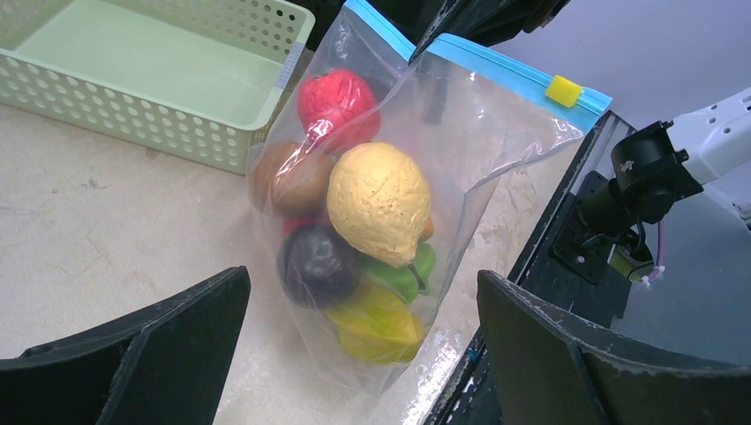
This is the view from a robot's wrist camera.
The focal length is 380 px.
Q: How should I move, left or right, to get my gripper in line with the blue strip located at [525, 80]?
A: right
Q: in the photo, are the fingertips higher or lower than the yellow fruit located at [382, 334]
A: higher
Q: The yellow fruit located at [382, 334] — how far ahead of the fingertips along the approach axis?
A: 0.033 m
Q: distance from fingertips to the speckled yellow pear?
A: 0.102 m
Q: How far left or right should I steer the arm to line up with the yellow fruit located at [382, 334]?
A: right 0.008 m
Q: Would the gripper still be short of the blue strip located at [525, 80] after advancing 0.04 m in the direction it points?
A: yes
